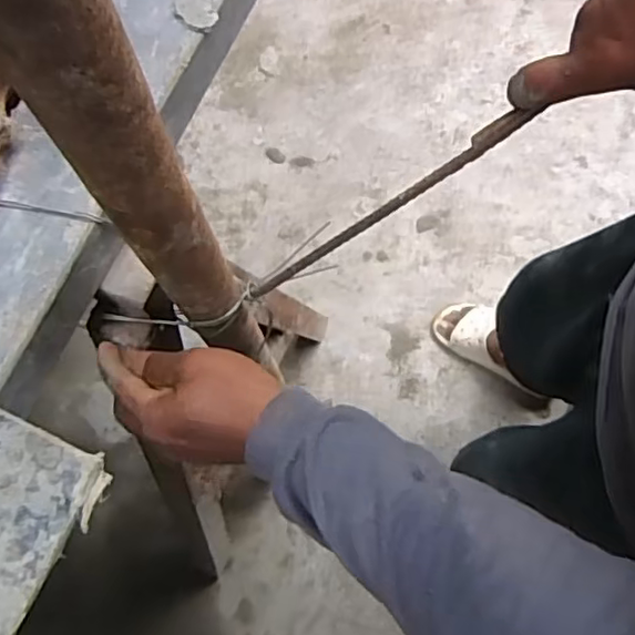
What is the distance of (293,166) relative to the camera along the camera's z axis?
143.4 centimetres

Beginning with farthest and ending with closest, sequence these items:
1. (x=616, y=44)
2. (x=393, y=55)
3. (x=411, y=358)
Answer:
(x=393, y=55), (x=411, y=358), (x=616, y=44)

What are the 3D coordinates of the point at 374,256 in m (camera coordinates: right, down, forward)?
(0.116, -0.137, 1.398)

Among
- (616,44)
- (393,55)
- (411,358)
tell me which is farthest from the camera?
(393,55)

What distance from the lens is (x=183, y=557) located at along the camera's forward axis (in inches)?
47.43

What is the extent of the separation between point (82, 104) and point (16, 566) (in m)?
0.253

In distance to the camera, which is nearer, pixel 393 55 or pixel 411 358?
pixel 411 358

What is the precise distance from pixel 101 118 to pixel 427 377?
1107 millimetres

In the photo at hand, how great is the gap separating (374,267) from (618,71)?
3.581ft

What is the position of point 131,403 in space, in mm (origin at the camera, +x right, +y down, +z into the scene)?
(-118, 51, 420)

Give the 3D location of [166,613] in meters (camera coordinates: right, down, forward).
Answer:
(-0.261, 0.497, 1.184)

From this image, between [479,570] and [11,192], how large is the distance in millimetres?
362

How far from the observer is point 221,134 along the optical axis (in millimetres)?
1472

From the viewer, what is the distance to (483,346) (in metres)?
1.278

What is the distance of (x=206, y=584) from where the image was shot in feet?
3.929

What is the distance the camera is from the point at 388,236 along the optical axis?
1.398m

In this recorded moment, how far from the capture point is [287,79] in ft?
4.907

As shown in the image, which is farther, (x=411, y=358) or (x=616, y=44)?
(x=411, y=358)

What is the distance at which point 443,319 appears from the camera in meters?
1.317

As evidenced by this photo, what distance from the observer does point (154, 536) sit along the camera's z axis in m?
1.207

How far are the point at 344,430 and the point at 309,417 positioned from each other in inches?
0.81

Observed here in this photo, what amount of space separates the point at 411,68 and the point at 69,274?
1.282 m
